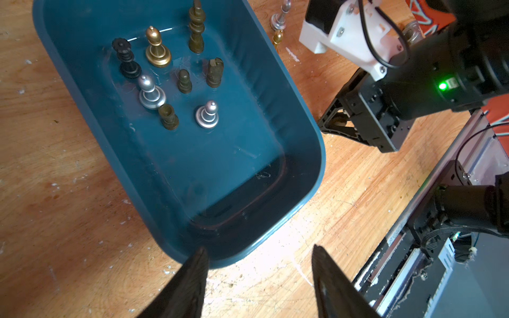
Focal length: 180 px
Prompt: Which way should the camera pan to push the gold pawn located at column 158, row 54 further from the centre of the view, right or left?
Response: right

Prompt: Which border of the image, right or left, is farther from the gold pawn located at column 158, row 54?
Response: right

